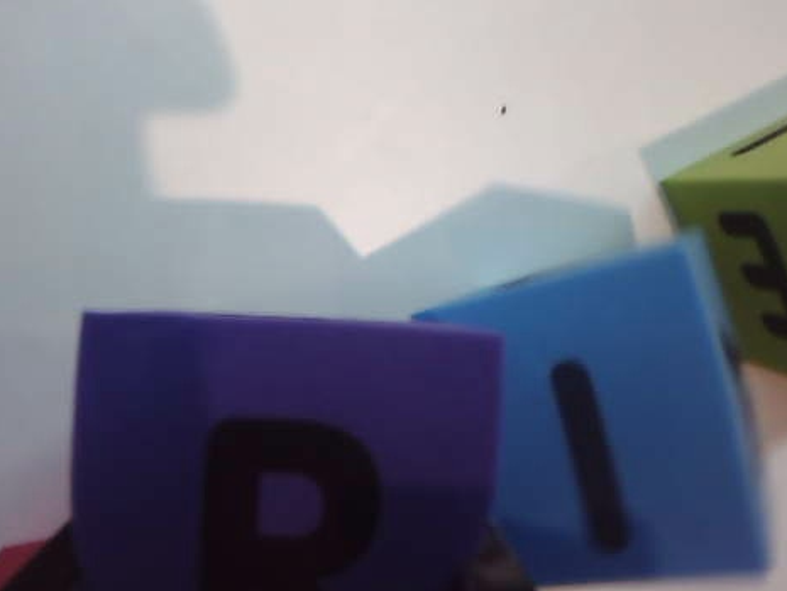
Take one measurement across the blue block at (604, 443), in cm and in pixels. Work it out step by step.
Real size ≈ 5.8 cm
Edges: (560, 271), (639, 576)
Size in pixels = √((639 − 560)² + (576 − 271)²) = 315 px
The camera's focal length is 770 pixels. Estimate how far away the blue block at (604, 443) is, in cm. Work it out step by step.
Distance = focal length × real size ÷ size in pixels = 770 × 5.8 ÷ 315 = 14.2 cm
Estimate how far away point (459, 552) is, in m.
0.089
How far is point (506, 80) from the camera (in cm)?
18.8
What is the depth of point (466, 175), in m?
0.187
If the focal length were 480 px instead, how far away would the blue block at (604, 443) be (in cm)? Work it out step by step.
Distance = focal length × real size ÷ size in pixels = 480 × 5.8 ÷ 315 = 8.8 cm
